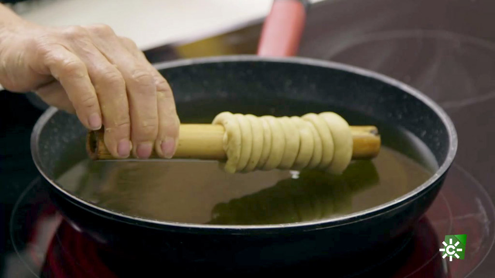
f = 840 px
the raw pale dough at (286, 142) len ... 10.0 centimetres
the raw pale dough at (286, 142) distance from viewpoint ... 65.4 centimetres
